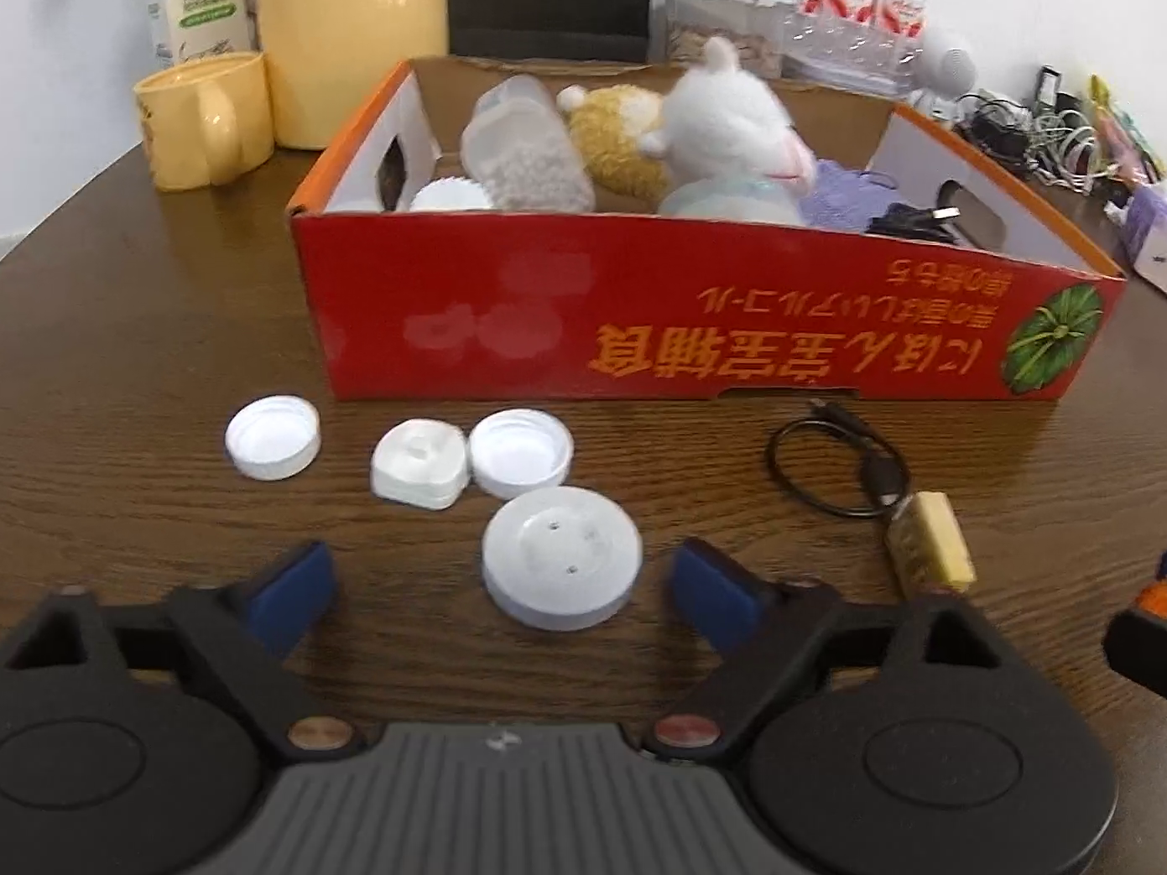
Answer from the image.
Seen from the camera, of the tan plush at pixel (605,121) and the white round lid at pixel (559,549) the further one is the tan plush.
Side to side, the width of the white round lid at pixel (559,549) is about 1.6 in.
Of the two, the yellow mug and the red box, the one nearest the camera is the red box.
